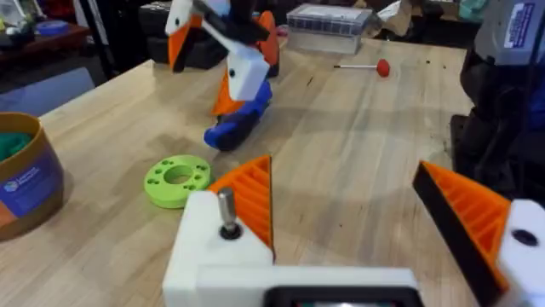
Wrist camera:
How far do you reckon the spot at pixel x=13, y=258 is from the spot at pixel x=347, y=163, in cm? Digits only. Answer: 42
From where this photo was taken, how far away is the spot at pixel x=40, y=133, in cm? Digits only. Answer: 35
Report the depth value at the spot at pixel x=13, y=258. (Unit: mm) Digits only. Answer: 333
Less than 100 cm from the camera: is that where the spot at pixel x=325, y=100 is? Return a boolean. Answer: True
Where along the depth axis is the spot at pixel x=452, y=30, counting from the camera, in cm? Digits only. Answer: 125
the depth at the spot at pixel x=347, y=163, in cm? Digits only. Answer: 45
